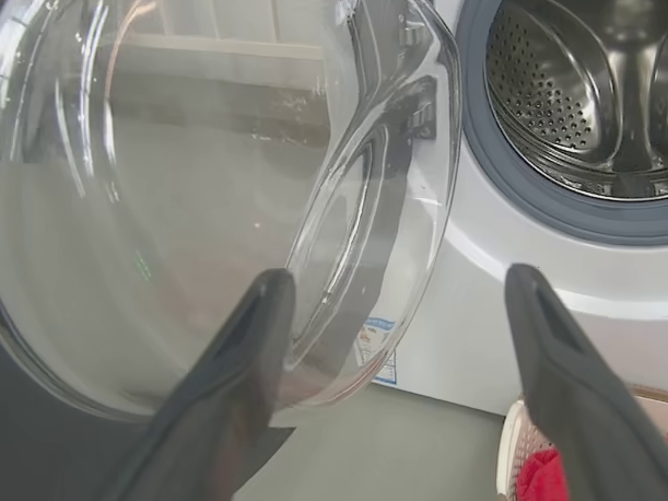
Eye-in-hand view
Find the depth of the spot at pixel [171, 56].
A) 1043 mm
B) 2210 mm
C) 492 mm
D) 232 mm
D
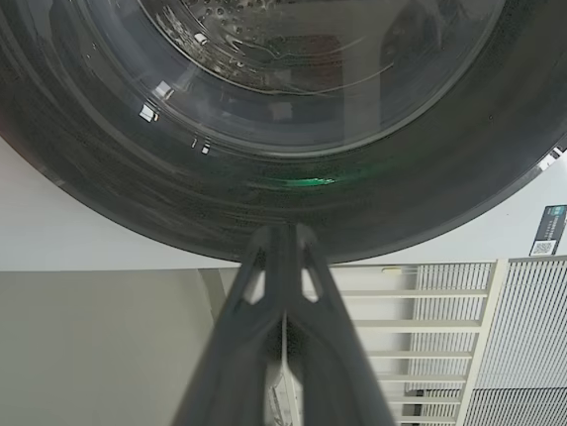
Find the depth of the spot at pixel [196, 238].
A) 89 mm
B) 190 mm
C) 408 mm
C
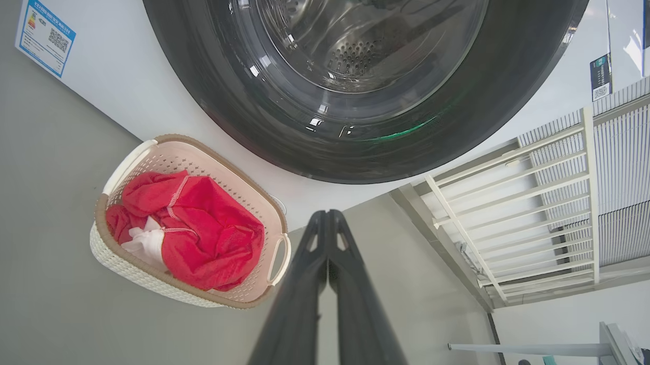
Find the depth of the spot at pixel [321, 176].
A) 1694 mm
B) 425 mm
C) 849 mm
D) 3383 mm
B
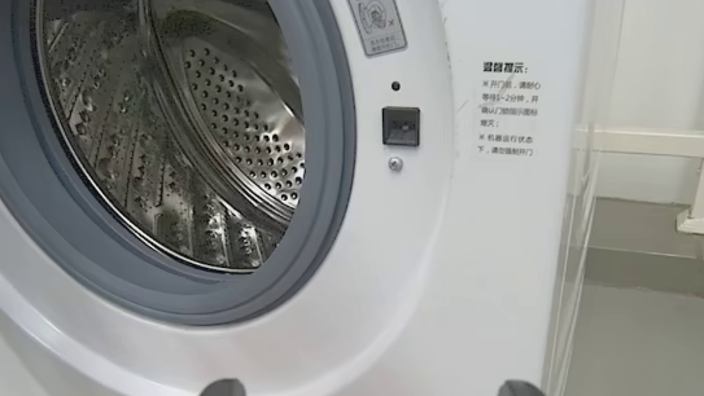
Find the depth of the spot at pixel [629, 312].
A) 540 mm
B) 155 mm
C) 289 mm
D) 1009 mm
D
